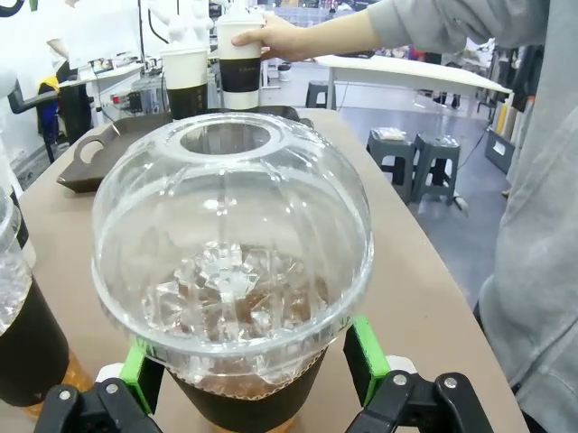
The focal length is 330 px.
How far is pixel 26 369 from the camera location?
11.6 cm

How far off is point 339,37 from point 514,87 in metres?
2.49

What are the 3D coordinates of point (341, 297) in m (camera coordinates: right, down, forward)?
(0.013, 0.018, 0.079)

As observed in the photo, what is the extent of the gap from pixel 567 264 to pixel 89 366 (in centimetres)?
39.4

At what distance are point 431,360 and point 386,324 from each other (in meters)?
0.05

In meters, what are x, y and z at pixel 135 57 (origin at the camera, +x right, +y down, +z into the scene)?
(-1.156, -1.253, 2.036)

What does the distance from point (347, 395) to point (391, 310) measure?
8.8 cm

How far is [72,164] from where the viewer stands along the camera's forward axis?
1.456 ft

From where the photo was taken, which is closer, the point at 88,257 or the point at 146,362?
the point at 146,362

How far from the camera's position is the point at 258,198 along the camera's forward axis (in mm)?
78

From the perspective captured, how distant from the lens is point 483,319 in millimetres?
360

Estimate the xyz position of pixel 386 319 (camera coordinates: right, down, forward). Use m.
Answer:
(0.078, 0.077, 0.250)

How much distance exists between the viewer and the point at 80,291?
0.26 m

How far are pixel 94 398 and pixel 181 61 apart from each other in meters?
0.52

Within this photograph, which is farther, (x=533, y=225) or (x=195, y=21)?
(x=195, y=21)

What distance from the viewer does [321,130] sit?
604mm

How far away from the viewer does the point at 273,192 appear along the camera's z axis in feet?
0.26

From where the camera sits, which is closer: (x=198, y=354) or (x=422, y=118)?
(x=198, y=354)

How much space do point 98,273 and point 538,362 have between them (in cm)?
35.0

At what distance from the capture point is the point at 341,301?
0.08 meters

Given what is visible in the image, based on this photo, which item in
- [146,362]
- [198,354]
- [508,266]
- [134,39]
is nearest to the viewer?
[198,354]

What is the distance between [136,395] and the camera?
8.6cm

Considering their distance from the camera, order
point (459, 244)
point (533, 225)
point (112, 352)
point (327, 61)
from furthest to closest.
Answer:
point (459, 244), point (327, 61), point (533, 225), point (112, 352)
